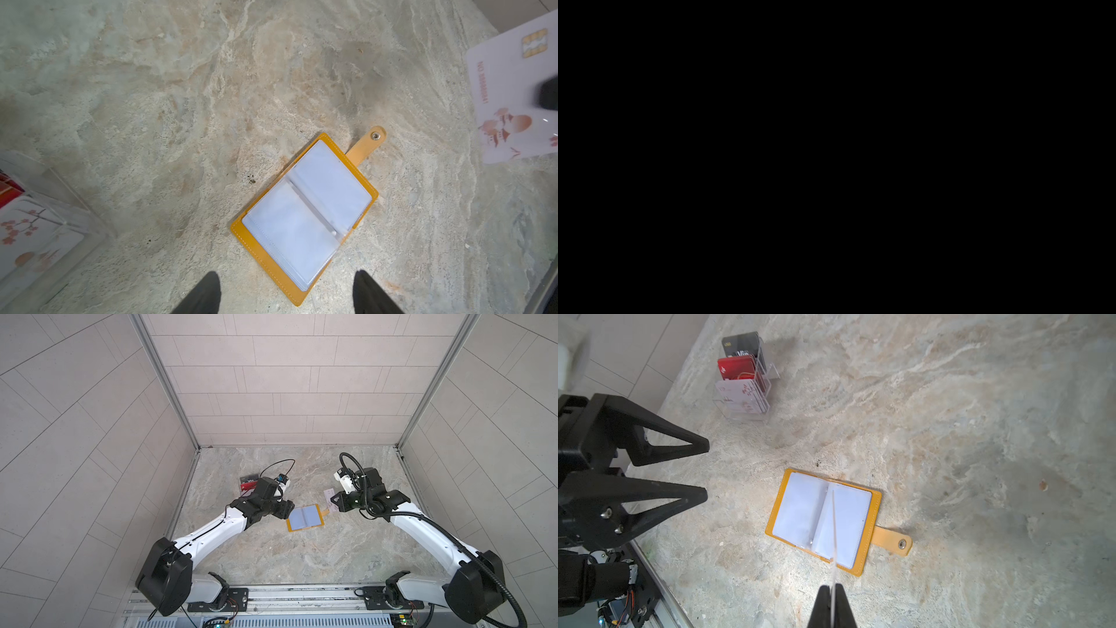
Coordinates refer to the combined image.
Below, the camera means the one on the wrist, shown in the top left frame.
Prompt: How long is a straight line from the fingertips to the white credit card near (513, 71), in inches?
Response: 6.6 inches

